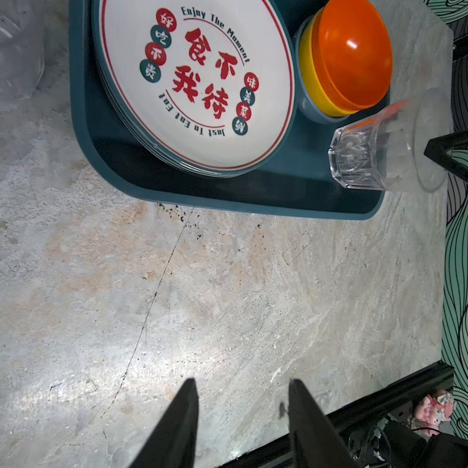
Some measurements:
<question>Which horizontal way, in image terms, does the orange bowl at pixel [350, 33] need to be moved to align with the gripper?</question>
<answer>left</answer>
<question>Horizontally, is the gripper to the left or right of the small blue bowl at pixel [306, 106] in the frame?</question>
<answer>left</answer>
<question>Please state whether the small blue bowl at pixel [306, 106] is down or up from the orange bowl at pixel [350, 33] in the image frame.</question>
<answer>down</answer>
